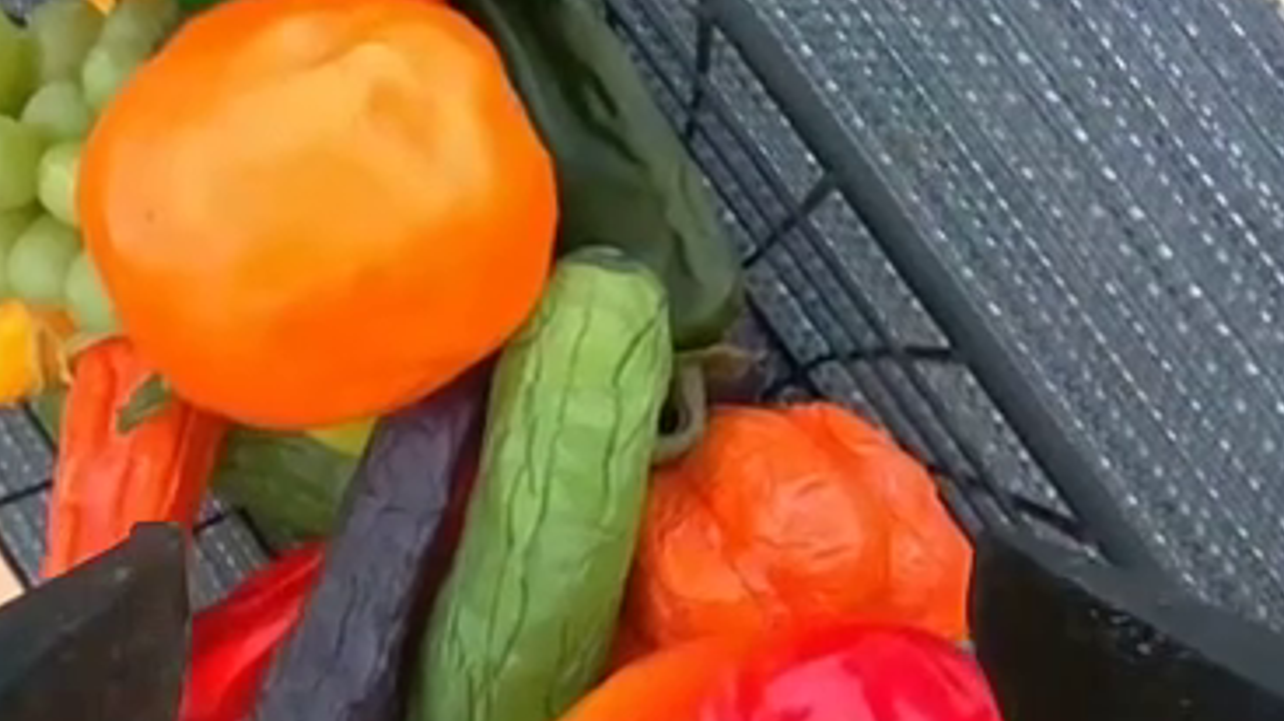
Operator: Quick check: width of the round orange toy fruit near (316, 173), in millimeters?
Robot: 68mm
